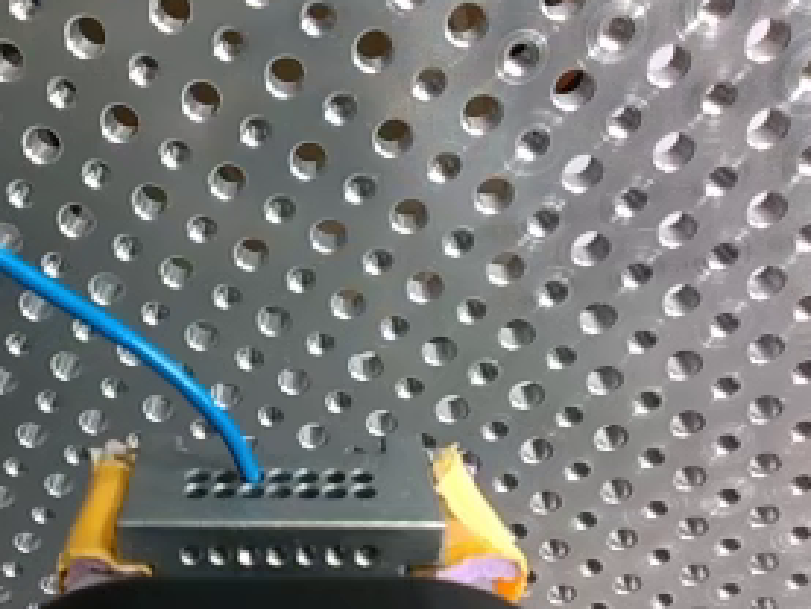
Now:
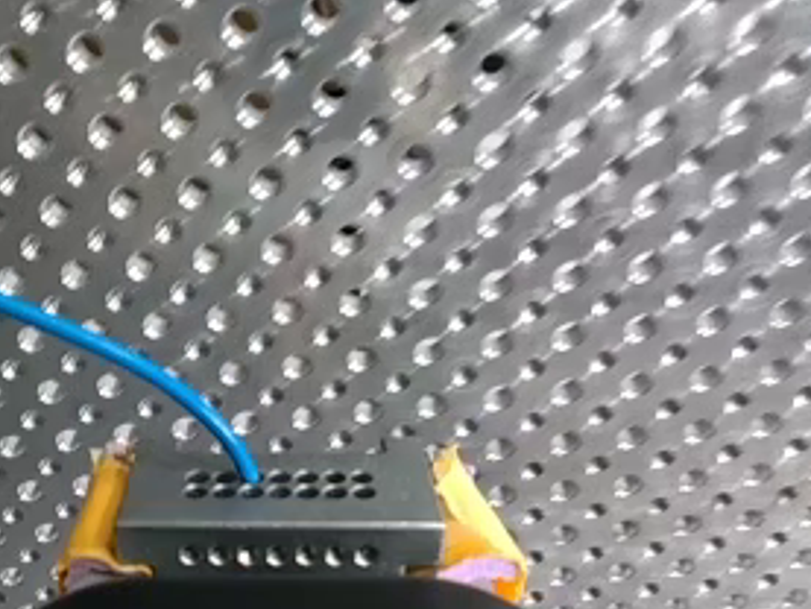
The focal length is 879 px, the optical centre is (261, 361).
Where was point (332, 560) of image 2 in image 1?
moved
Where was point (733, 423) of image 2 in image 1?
out of view
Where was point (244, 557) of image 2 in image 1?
moved
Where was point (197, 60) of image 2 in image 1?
out of view
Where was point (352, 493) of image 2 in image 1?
on the gripper
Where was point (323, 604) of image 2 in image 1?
on the gripper
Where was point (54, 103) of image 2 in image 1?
out of view
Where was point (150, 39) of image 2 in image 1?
out of view
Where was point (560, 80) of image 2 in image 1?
out of view
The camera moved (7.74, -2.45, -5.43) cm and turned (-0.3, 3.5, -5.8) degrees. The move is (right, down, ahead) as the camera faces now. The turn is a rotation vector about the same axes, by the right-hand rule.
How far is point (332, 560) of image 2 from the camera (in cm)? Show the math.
Same point in image 1: it moved, so can't triangulate
Depth by eye ≈ 11.0 cm
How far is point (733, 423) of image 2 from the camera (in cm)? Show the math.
Same point in image 1: out of view, so can't triangulate
Depth by eye ≈ 27.3 cm
